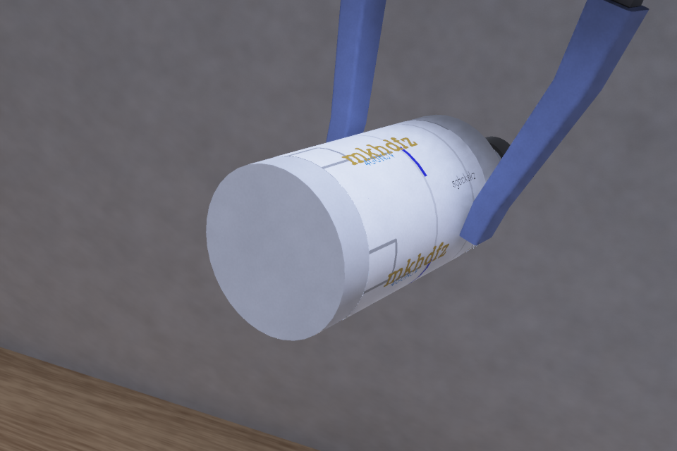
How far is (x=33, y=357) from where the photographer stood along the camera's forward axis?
1548 mm

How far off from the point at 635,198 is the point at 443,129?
335mm

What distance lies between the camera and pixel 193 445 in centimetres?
136.6

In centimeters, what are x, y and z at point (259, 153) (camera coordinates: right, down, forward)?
(-7.6, -6.9, 80.7)

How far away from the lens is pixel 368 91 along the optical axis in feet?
1.26

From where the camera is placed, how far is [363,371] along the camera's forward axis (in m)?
1.06

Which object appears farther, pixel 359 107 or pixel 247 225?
pixel 359 107

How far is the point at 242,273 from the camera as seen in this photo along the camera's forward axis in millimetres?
327

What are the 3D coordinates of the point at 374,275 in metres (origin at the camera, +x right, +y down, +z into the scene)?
(0.014, 0.018, 0.312)

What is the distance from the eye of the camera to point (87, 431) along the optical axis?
142.0cm

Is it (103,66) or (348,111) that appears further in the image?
(103,66)

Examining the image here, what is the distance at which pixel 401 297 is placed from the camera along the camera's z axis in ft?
2.94

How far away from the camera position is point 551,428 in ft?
3.20

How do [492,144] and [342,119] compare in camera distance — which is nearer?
[342,119]

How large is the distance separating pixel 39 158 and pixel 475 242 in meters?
0.76

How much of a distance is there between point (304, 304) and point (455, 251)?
9.0 cm

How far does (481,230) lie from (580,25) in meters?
0.09

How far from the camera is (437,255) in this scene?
353mm

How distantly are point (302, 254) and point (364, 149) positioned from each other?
0.06 m

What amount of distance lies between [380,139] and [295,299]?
0.261 ft

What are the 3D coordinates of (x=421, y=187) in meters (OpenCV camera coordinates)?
(0.033, -0.015, 0.336)

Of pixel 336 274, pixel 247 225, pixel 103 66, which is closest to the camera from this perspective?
pixel 336 274

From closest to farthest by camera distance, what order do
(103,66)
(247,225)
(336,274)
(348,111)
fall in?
1. (336,274)
2. (247,225)
3. (348,111)
4. (103,66)
